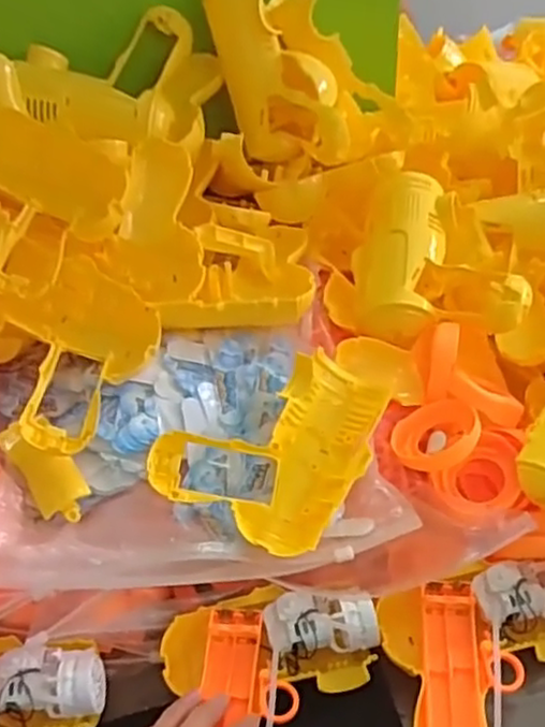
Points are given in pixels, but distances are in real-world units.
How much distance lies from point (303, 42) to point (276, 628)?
1.440ft

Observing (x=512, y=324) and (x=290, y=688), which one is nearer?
(x=290, y=688)

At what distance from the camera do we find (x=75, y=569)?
1.376 ft

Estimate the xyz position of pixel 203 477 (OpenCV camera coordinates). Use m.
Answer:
(-0.046, 0.076, 0.476)

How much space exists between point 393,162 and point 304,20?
0.402 feet

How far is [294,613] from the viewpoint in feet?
1.44

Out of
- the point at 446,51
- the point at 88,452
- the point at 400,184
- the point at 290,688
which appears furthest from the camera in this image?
the point at 446,51

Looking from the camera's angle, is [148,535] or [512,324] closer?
[148,535]

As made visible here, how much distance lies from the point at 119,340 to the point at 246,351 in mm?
89

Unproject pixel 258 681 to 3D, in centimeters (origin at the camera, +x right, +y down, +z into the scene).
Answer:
(-0.9, 19.4, 41.9)

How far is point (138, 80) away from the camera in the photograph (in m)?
0.64

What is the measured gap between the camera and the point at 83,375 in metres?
0.50

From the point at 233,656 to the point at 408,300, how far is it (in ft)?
0.90

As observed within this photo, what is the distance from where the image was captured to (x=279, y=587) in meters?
0.46

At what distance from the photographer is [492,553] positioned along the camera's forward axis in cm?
45.5

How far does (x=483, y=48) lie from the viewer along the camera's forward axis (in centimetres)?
85.7

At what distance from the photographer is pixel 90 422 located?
458mm

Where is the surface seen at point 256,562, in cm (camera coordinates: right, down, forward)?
(-1.0, 12.6, 44.6)

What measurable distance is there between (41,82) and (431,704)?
20.57 inches

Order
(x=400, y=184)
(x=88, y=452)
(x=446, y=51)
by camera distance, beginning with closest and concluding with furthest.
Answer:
(x=88, y=452), (x=400, y=184), (x=446, y=51)

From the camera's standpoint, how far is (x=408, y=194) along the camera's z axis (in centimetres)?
56.6

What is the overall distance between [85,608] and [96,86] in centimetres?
38.8

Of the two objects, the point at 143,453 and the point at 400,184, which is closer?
the point at 143,453
